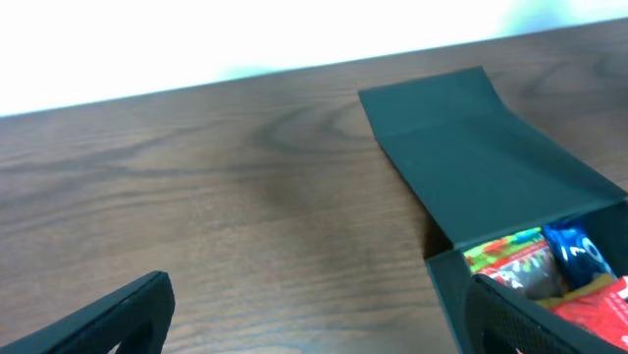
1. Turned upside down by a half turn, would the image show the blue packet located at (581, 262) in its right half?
no
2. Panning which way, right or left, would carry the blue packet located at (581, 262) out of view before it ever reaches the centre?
left
